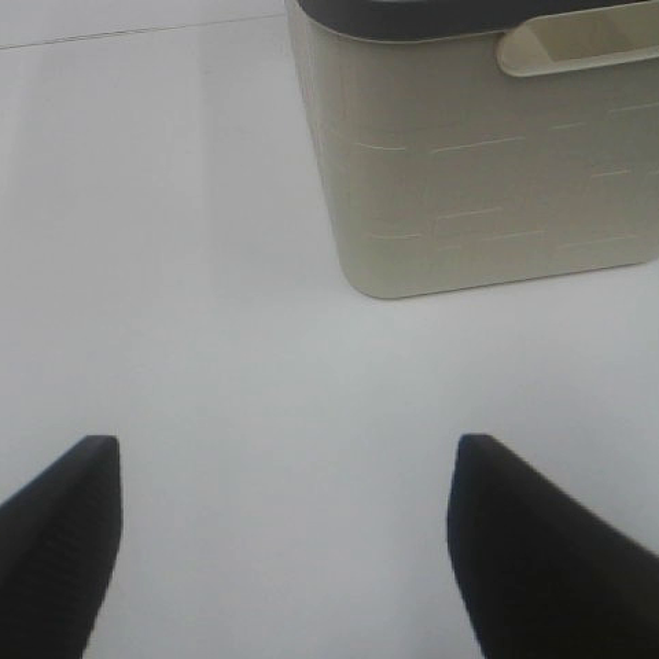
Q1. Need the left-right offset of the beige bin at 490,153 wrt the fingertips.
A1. 106 mm to the right

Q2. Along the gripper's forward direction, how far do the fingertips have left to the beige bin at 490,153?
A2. About 240 mm

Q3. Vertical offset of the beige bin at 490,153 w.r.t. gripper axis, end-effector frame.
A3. 21 mm up

